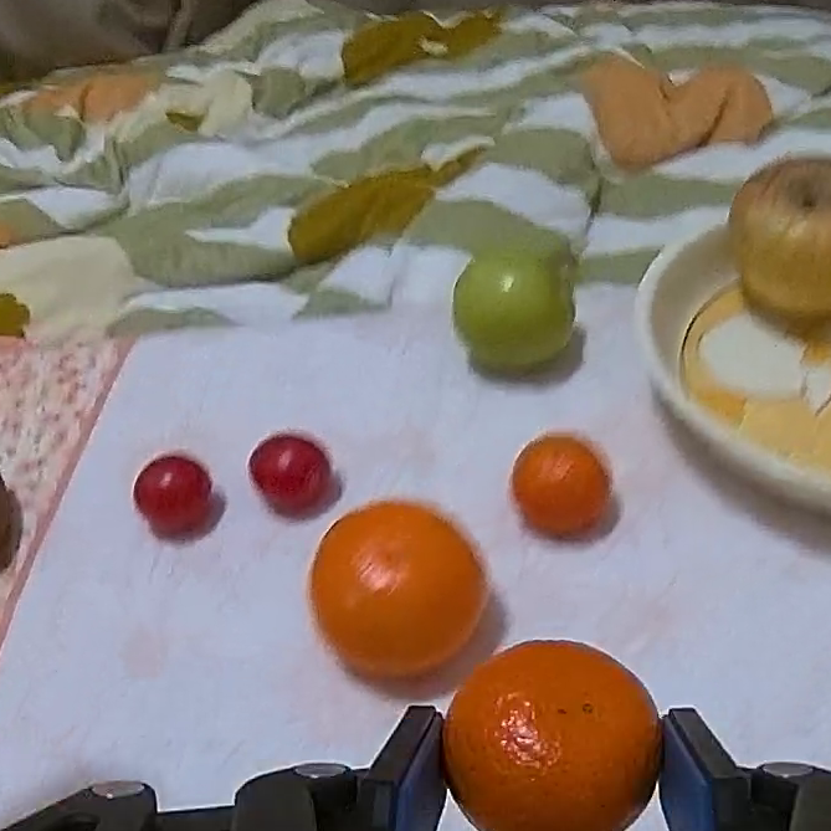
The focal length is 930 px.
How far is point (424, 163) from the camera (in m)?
0.91
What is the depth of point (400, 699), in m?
0.30
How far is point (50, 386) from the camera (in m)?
0.42
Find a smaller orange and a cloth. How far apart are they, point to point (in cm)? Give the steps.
Smaller orange: at (564, 493), depth ≈ 32.4 cm
Cloth: at (653, 118), depth ≈ 90.1 cm
Offset in the image plane ≈ 42.0 cm
Depth offset = 90.1 − 32.4 = 57.7 cm
Distance = √(offset in the image plane² + depth offset²) = √(42.0² + 57.7²) = 71.4 cm
